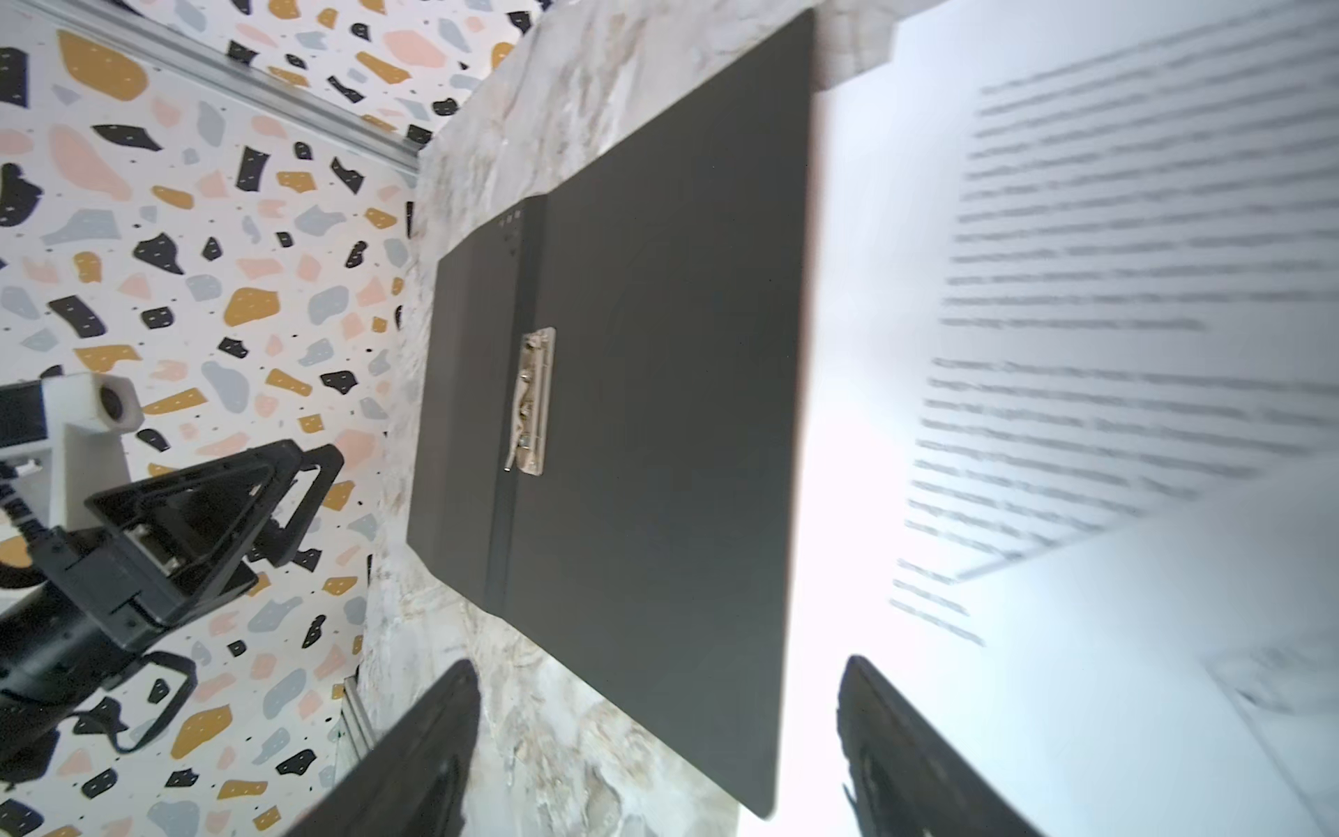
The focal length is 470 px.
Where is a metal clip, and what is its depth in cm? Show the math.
Pixel: (537, 344)
Opposite edges: (523, 471), (540, 329)
Apparent size = √((540 - 523)² + (471 - 329)²) = 143 px
Real size ≈ 9.8 cm
Depth = focal length · real size / apparent size = 470 · 9.8 / 143 = 32.2 cm
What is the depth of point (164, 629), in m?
0.227
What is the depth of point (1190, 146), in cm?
11.7
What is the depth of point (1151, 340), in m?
0.119
